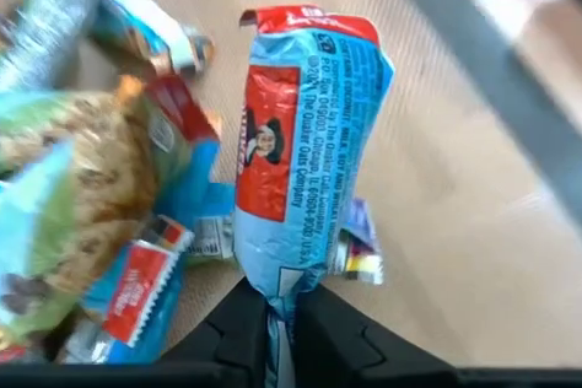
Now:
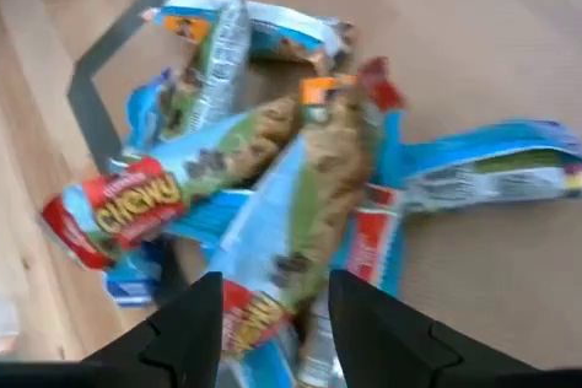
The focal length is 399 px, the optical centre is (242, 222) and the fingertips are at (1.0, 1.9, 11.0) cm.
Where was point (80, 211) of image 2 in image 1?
out of view
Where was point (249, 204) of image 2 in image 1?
out of view
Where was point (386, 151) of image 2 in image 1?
[187, 183]
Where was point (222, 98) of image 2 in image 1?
[33, 68]
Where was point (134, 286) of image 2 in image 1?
out of view
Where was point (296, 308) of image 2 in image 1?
[30, 340]
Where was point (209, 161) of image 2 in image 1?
out of view
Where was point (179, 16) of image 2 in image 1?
out of view
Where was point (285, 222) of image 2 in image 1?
[27, 235]
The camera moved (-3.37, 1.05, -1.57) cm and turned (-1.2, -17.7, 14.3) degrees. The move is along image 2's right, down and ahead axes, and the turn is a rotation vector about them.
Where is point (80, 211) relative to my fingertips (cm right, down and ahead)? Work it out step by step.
Same point in image 1: out of view, so can't triangulate
Depth by eye ≈ 14.9 cm
Right of the camera = (x − centre x) × depth / focal length = (80 − 242) × 14.9 / 399 = -6.0 cm
Down from the camera = (y − centre y) × depth / focal length = (211 − 222) × 14.9 / 399 = -0.4 cm
Offset = (right, down, depth) − fingertips = (-6.0, -0.4, 14.9) − (1.0, 1.9, 11.0) = (-7.0, -2.3, 3.9) cm
Between the fingers? no
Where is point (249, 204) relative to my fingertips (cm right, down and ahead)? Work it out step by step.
Same point in image 1: out of view, so can't triangulate
Depth by eye ≈ 13.5 cm
Right of the camera = (x − centre x) × depth / focal length = (249 − 242) × 13.5 / 399 = 0.2 cm
Down from the camera = (y − centre y) × depth / focal length = (204 − 222) × 13.5 / 399 = -0.6 cm
Offset = (right, down, depth) − fingertips = (0.2, -0.6, 13.5) − (1.0, 1.9, 11.0) = (-0.8, -2.5, 2.5) cm
Between the fingers? no
